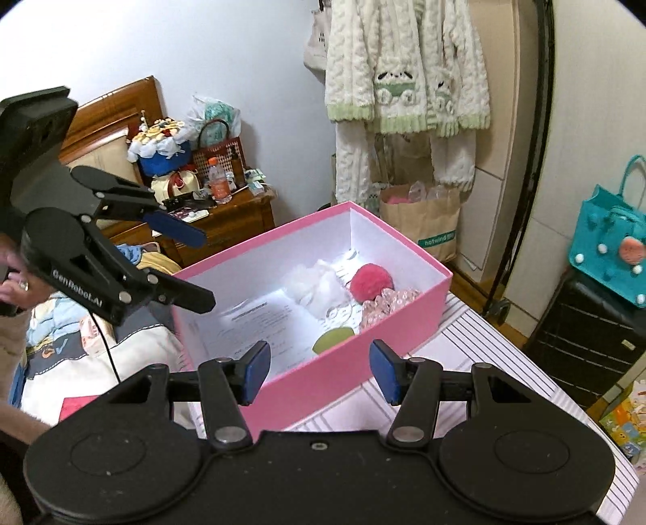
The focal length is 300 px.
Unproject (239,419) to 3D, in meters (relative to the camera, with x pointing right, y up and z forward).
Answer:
(-0.019, -0.033, 0.064)

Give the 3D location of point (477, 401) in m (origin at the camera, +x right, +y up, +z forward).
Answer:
(0.041, -0.031, 0.065)

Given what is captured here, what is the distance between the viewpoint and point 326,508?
0.04 metres

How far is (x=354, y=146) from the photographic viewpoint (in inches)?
33.56

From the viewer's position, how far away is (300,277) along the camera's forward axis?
427 millimetres

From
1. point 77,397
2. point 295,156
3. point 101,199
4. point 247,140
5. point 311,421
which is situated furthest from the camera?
point 295,156

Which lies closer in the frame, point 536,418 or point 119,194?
point 536,418

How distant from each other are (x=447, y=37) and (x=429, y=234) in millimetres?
724

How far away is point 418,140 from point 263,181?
69.0 cm

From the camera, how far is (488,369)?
0.08 m

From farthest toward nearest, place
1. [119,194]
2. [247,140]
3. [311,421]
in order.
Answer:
[247,140] → [311,421] → [119,194]

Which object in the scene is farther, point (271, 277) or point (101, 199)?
point (271, 277)

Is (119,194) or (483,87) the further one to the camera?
(483,87)

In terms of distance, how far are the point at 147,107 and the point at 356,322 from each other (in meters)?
1.17

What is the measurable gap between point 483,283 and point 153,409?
58.49 inches

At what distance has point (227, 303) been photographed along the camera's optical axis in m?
0.43

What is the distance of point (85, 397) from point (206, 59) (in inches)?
50.52

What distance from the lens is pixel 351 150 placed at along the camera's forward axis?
864 millimetres

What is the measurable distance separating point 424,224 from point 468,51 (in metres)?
0.66

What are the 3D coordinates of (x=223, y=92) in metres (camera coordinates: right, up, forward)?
(-0.405, 0.803, 1.059)

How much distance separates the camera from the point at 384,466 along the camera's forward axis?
0.05 meters

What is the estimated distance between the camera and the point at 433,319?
1.152ft

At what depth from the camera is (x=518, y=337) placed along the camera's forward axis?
1.03 meters
